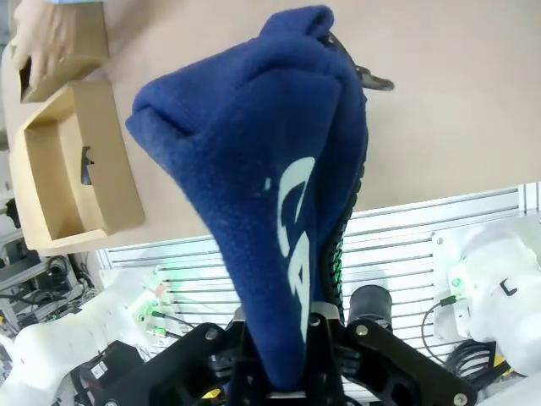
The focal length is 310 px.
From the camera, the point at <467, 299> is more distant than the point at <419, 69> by 11 cm.
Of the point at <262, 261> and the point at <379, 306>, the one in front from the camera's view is the point at <262, 261>.
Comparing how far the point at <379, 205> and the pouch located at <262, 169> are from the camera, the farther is the point at <379, 205>.
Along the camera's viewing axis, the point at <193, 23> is 36 cm out.
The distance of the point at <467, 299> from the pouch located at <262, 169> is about 49 cm.
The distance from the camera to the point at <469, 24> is 25 cm.
